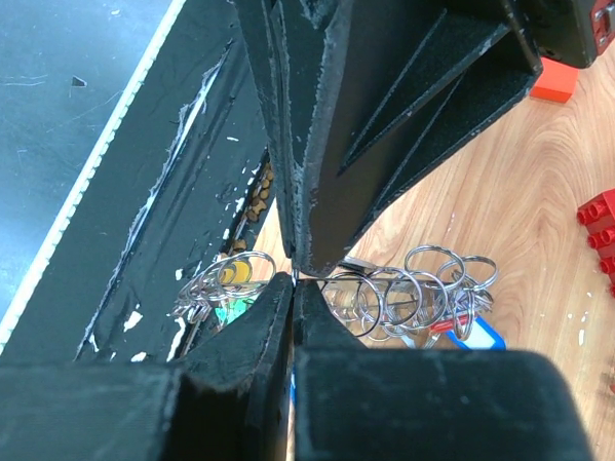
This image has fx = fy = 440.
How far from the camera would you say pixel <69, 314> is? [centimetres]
approximately 30.7 centimetres
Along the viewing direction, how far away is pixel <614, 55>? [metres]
approximately 0.300 metres
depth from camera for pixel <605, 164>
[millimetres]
approximately 282 millimetres
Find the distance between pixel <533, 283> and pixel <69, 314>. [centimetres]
approximately 31.0 centimetres
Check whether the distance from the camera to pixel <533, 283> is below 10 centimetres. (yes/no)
no
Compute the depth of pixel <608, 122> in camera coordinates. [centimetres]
approximately 28.9 centimetres
